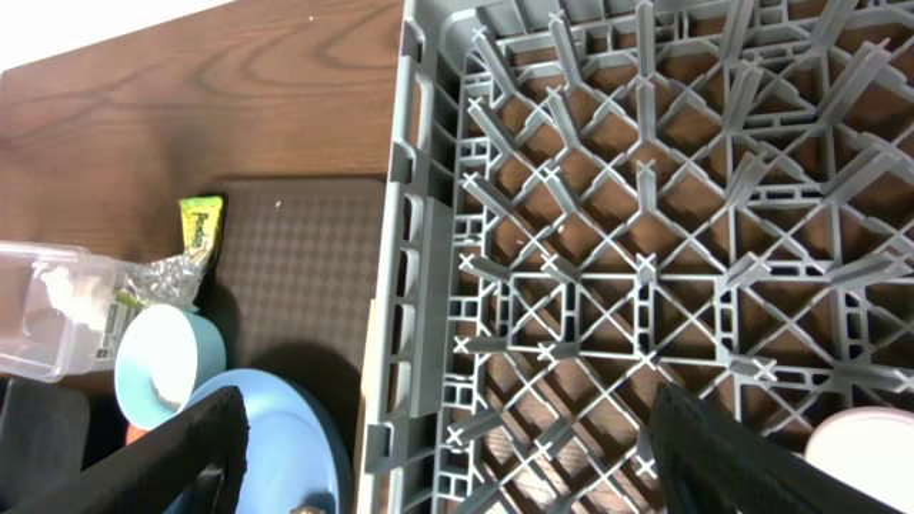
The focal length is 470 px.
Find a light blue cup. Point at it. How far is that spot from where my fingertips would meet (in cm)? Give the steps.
Where the fingertips would meet: at (451, 425), depth ≈ 9.5 cm
Light blue cup: at (173, 343), depth ≈ 48.5 cm
Forward = object depth - fingertip depth = 48.5 - 9.5 = 39.0 cm
Right of the fingertips ≈ -29.4 cm
Down from the fingertips ≈ 5.9 cm
Total distance = √(forward² + right² + down²) = √(39.0² + (-29.4)² + 5.9²) = 49.2 cm
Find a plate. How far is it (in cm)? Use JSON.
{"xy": [296, 476], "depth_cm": 41.3}
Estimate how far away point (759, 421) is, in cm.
28.5
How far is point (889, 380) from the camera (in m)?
0.237
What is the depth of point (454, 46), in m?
0.388
